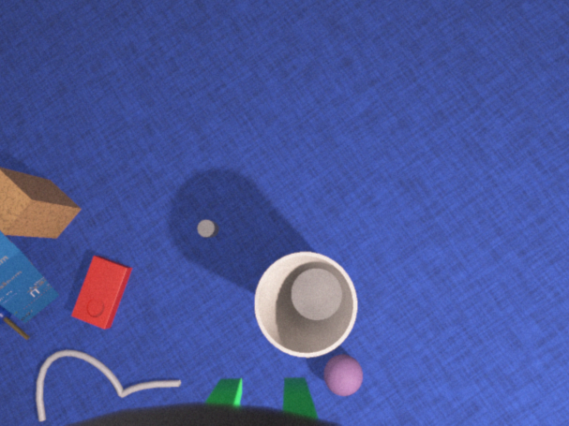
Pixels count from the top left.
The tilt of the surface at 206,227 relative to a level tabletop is 0 deg.
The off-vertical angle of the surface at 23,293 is 0 deg.
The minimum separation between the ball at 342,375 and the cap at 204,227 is 184 millimeters.
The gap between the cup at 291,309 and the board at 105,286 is 182 millimeters.
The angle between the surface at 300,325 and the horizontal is 83 deg.
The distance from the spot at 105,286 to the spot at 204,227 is 133 millimeters.
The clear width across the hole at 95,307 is 22 millimeters.
